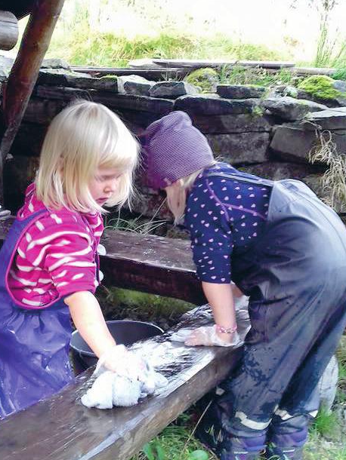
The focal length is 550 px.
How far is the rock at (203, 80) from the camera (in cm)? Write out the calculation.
Edges: (184, 80), (219, 80)
Real size ~ 32.3 cm
Size in pixels = 219 - 184 = 35 px
Distance from the camera = focal length * real size / size in pixels = 550 * 32.3 / 35 = 507.6 cm
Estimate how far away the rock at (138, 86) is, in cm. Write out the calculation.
Edges: (117, 77), (156, 83)
Real size ~ 33.7 cm
Size in pixels = sqrt((156 - 117)**2 + (83 - 77)**2) = 39 px
Distance from the camera = focal length * real size / size in pixels = 550 * 33.7 / 39 = 475.3 cm
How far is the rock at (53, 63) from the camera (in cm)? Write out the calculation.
Edges: (41, 65), (70, 66)
Real size ~ 28.7 cm
Size in pixels = sqrt((70 - 41)**2 + (66 - 65)**2) = 29 px
Distance from the camera = focal length * real size / size in pixels = 550 * 28.7 / 29 = 544.3 cm
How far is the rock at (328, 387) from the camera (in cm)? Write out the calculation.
Edges: (333, 355), (325, 412)
Real size ~ 31.9 cm
Size in pixels = sqrt((333 - 325)**2 + (412 - 355)**2) = 58 px
Distance from the camera = focal length * real size / size in pixels = 550 * 31.9 / 58 = 302.5 cm
